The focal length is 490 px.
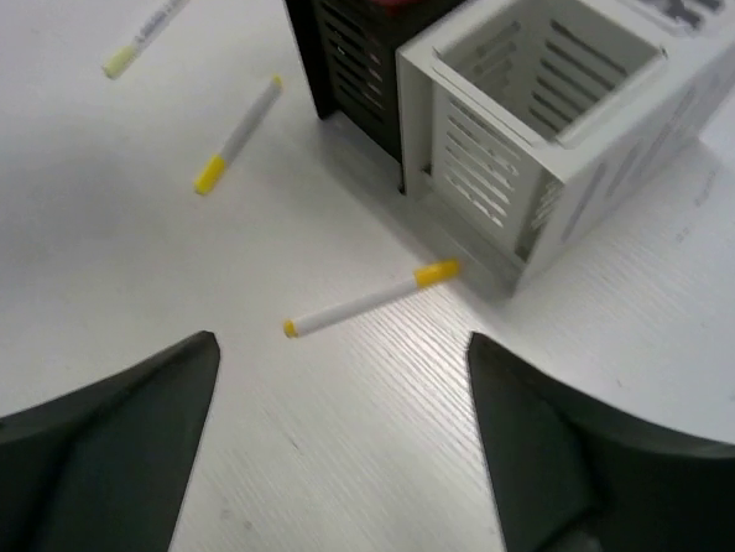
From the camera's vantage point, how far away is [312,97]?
38.1 centimetres

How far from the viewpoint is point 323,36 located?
1.046 feet

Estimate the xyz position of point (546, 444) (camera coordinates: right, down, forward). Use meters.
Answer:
(0.034, 0.032, 0.090)

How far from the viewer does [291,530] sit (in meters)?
0.28

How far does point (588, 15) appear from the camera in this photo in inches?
9.59

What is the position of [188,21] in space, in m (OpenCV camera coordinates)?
(-0.174, -0.247, 0.473)

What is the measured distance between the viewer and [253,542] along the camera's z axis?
0.27m

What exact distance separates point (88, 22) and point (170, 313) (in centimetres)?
35.0

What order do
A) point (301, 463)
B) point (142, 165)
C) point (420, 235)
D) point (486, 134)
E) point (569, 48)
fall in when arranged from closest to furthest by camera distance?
point (486, 134) → point (569, 48) → point (301, 463) → point (420, 235) → point (142, 165)

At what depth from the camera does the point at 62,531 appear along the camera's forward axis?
0.237 ft

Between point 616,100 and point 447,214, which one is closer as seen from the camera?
point 616,100

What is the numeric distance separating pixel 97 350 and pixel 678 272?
397mm

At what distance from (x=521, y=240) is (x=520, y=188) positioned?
0.05 metres

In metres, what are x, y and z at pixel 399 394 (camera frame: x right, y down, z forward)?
(0.020, 0.074, 0.300)

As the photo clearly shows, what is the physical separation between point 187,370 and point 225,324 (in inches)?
8.53

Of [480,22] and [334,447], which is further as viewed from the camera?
[334,447]

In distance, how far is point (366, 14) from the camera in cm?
25.7

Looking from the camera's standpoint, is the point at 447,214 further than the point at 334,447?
Yes

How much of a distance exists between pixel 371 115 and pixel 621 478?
0.32 m

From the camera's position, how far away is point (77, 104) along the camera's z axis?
1.455 ft

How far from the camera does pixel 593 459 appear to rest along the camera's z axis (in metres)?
0.07

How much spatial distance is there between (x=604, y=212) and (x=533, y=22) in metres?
0.12

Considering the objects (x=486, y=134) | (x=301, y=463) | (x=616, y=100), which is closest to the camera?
(x=616, y=100)
